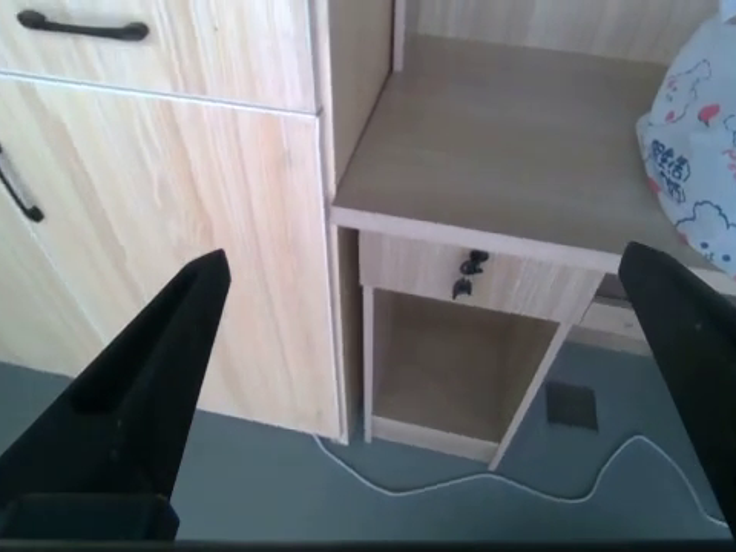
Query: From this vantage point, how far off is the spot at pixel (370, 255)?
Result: 64.0 centimetres
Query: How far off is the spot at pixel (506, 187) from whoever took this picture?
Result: 59.6 centimetres
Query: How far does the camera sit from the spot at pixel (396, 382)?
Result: 108.4 centimetres
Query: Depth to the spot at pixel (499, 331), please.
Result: 114.5 centimetres
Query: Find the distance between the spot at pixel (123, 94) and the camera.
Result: 54.2 centimetres
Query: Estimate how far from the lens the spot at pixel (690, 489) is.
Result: 102.9 centimetres
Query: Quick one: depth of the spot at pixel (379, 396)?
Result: 106.6 centimetres
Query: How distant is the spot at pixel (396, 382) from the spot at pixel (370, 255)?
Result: 51.6 centimetres
